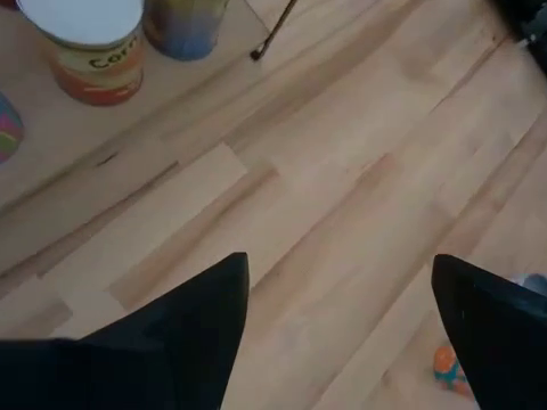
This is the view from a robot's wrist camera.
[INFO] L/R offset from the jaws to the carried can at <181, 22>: Left by 11.2 centimetres.
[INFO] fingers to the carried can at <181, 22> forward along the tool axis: 21.8 centimetres.
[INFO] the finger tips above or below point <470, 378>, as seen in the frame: Above.
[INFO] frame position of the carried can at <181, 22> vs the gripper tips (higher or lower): Higher.
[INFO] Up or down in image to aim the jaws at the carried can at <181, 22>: Up.
